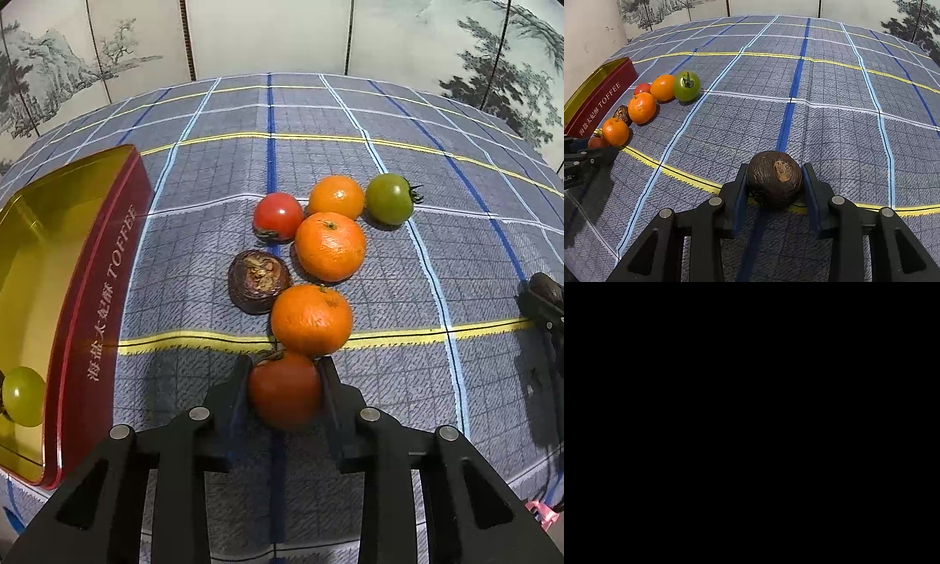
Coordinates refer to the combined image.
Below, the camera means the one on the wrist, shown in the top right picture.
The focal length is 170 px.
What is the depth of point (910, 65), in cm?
27.2
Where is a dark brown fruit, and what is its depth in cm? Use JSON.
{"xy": [775, 178], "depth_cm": 9.5}
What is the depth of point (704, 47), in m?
0.304
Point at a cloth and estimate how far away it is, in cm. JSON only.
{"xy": [831, 103], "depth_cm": 17.7}
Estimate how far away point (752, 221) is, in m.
0.100
